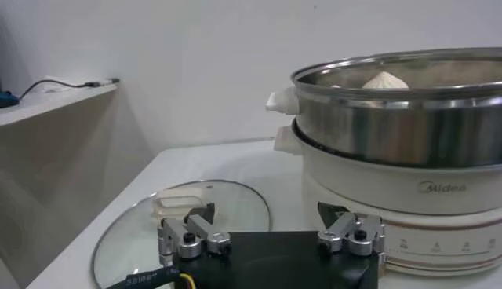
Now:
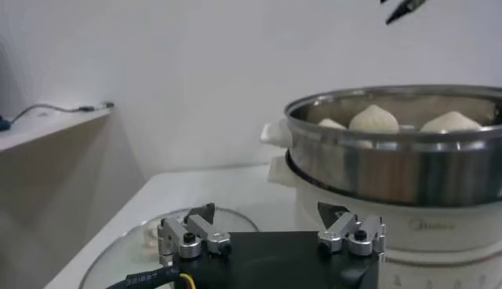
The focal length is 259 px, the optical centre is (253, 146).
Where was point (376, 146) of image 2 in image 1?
[386, 106]
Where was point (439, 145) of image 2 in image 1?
[453, 102]
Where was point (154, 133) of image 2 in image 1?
[160, 108]
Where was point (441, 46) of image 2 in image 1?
[460, 9]
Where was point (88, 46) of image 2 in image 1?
[90, 19]
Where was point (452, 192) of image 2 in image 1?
[465, 152]
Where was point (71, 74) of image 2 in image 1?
[75, 48]
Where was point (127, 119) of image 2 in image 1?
[133, 94]
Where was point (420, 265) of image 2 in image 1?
[428, 228]
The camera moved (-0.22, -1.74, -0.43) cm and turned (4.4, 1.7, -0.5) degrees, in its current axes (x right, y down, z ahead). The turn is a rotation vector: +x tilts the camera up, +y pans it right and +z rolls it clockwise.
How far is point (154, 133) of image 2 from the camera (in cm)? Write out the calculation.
Match in image 1: (160, 108)
Lens distortion: small
Without the rotation = (160, 108) rotated by (-4.4, -1.7, 0.5) degrees = (152, 127)
Shift in y = 127 - 133 = -6 px, too small to triangulate
Depth: about 73.7 cm
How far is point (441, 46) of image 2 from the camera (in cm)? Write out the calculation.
Match in image 1: (460, 9)
Lens distortion: small
Without the rotation = (460, 9) rotated by (-4.4, -1.7, 0.5) degrees = (442, 38)
Shift in y = 38 - 46 = -8 px, too small to triangulate
Depth: about 62.4 cm
